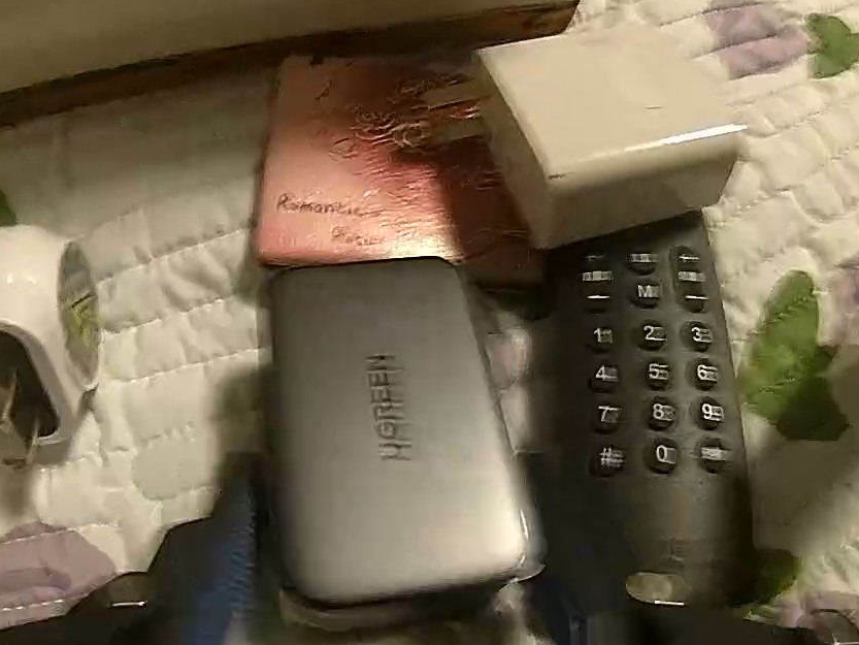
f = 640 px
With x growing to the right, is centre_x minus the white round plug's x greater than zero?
Yes.
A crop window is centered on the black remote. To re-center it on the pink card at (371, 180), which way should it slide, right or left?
Left.
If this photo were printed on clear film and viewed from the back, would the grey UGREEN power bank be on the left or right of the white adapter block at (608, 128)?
Right.
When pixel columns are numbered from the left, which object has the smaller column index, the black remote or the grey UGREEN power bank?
The grey UGREEN power bank.
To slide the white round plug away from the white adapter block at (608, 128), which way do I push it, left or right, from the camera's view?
Left.
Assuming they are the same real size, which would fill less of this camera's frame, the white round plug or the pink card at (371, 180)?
The pink card.
